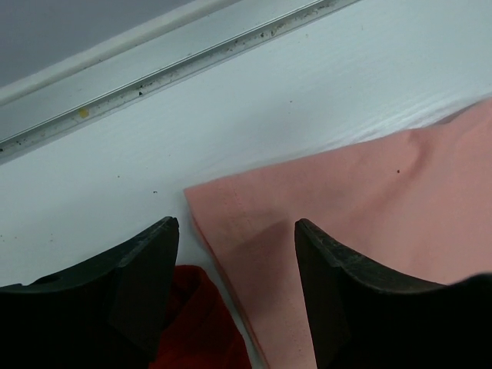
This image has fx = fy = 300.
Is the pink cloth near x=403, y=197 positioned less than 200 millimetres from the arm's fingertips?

Yep.

